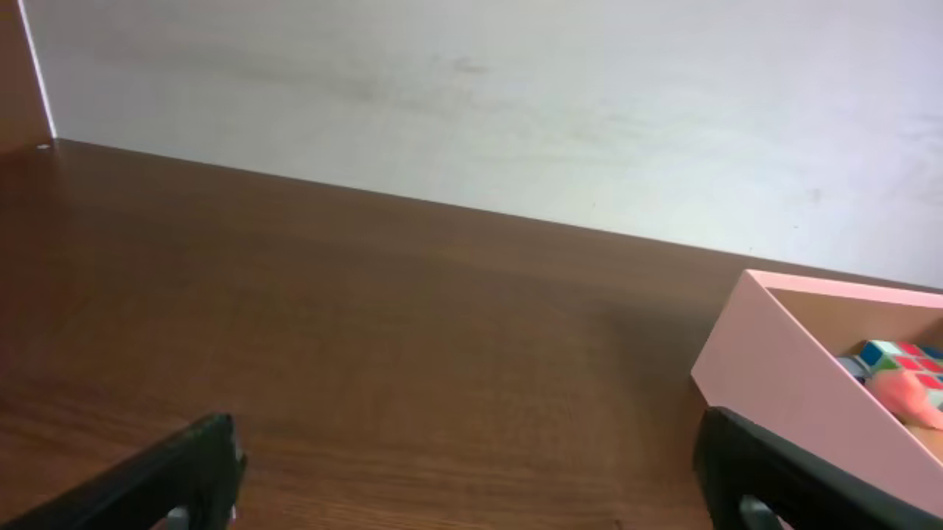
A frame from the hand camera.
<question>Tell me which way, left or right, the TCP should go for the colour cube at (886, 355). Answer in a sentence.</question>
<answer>The lateral correction needed for the colour cube at (886, 355) is to the right.</answer>
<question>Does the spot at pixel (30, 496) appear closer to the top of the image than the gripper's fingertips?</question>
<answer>No.</answer>
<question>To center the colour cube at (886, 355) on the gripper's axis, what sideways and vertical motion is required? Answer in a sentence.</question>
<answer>The alignment correction needed for the colour cube at (886, 355) in the tool frame is 31.4 centimeters right and 14.8 centimeters down.</answer>
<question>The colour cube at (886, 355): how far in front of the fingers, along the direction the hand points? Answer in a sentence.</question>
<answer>Along the gripper's pointing direction, the colour cube at (886, 355) lies ahead of the fingertips by 22.4 centimeters.</answer>
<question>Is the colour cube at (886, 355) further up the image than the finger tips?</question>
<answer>Yes.</answer>
